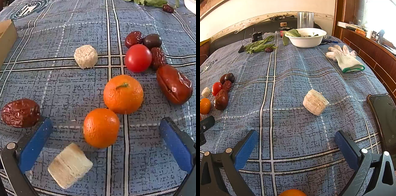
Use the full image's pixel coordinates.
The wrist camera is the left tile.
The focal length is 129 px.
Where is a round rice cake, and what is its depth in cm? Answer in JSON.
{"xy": [85, 56], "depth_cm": 13.9}
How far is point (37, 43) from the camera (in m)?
0.177
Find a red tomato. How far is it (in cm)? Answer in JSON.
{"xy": [138, 57], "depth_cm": 13.0}
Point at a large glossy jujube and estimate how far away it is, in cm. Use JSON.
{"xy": [174, 84], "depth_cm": 11.0}
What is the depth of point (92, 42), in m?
0.173
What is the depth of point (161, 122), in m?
0.104
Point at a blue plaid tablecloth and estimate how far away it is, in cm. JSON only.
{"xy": [69, 28], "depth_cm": 19.6}
